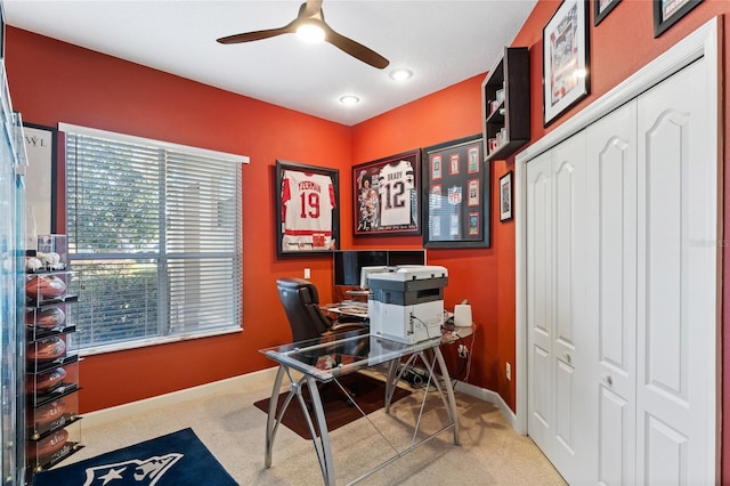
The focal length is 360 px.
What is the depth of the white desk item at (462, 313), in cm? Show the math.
Opposite edges: (463, 303), (463, 327)
True span ≈ 19.7 cm
Span in the image = 327 - 303 = 24 px
Distance = focal length · true span / span in the image = 360 · 19.7 / 24 = 295.5 cm
